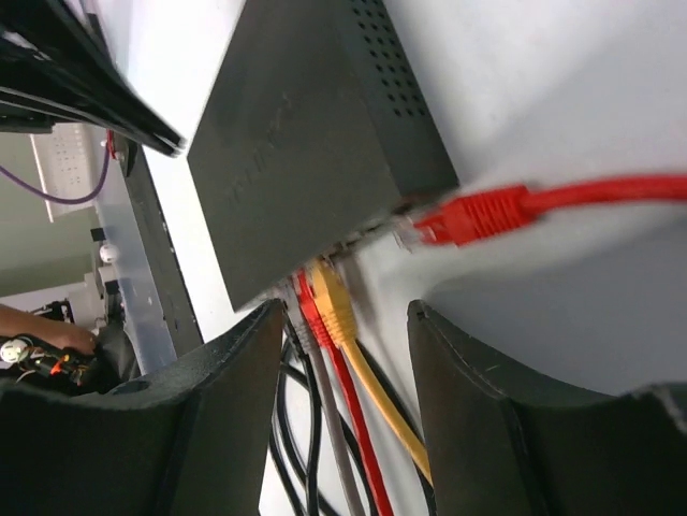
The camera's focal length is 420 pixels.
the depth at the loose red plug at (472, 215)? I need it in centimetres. 11.5cm.
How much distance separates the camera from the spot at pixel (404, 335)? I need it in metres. 0.160m.
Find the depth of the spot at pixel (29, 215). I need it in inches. 55.0in.
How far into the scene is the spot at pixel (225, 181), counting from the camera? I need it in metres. 0.209m.
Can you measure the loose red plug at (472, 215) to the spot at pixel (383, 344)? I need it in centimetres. 7.6cm.
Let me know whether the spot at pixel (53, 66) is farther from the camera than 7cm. Yes.
